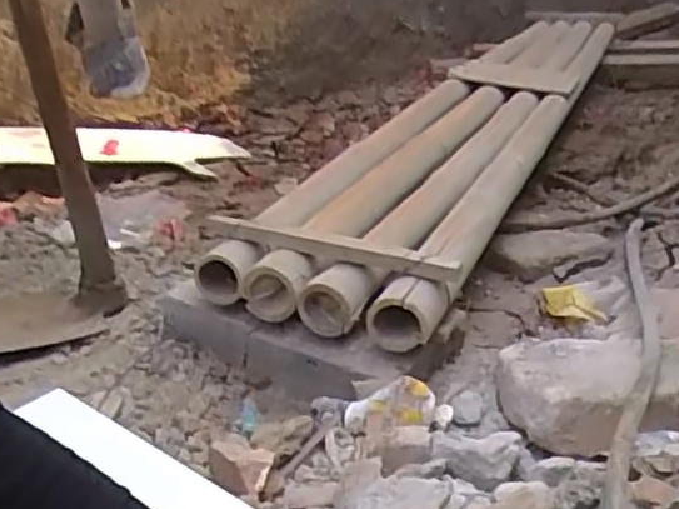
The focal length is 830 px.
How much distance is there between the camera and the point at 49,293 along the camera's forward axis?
49.04 inches

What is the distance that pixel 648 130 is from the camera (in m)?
2.108

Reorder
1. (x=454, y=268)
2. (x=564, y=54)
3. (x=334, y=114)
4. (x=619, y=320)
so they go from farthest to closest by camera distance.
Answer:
(x=334, y=114) > (x=564, y=54) > (x=619, y=320) > (x=454, y=268)

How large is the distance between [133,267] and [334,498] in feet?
2.104

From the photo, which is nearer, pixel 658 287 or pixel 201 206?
pixel 658 287

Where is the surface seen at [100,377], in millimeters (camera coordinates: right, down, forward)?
(-292, 150, 1043)

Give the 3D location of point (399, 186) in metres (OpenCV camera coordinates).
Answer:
(0.098, -0.110, 1.331)

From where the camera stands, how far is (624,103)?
7.802 ft

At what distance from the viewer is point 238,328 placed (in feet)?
3.535

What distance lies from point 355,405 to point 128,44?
660mm

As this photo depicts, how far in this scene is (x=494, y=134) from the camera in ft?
5.221

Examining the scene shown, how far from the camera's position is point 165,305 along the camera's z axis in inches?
44.59

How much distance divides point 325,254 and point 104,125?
1.052 meters

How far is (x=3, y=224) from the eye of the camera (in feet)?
4.794

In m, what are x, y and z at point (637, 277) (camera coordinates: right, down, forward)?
(0.468, 0.036, 1.269)

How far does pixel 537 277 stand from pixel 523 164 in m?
0.254

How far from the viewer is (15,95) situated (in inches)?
69.30

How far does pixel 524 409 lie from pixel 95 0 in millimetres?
848

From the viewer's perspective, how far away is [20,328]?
3.766ft

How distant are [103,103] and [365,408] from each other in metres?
1.236

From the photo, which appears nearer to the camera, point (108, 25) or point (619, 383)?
point (619, 383)

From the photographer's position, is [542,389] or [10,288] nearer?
[542,389]

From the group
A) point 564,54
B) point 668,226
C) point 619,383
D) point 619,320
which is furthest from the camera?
point 564,54
